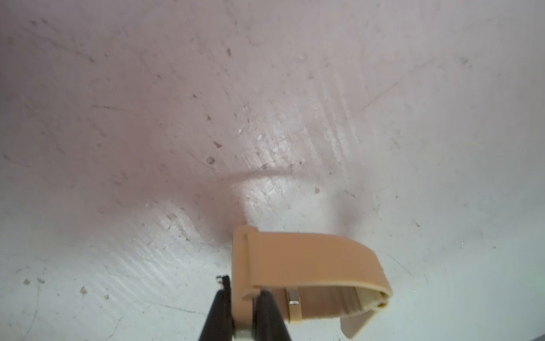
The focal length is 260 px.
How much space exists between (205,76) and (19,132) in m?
0.059

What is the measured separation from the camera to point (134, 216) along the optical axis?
94mm

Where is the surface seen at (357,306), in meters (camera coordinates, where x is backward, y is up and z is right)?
(-0.110, -0.050, 0.032)

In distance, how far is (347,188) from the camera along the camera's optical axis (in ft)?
0.371

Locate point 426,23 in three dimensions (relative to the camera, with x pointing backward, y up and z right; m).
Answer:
(-0.090, 0.045, 0.049)

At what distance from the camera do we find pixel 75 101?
7.1 cm

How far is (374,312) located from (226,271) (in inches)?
2.39

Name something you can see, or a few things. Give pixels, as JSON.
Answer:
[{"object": "beige watch", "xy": [308, 272]}]

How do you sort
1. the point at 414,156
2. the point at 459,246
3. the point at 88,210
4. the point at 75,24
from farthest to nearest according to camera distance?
1. the point at 459,246
2. the point at 414,156
3. the point at 88,210
4. the point at 75,24

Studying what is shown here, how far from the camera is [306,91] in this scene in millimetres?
90

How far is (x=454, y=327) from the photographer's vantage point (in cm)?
18.7

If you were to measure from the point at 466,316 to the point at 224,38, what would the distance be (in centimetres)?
21.0

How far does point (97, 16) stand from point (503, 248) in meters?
0.209

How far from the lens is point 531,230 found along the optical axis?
15.8cm

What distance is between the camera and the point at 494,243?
0.509 ft

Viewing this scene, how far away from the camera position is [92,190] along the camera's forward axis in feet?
0.278

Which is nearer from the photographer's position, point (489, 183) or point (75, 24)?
point (75, 24)

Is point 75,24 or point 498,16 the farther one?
point 498,16
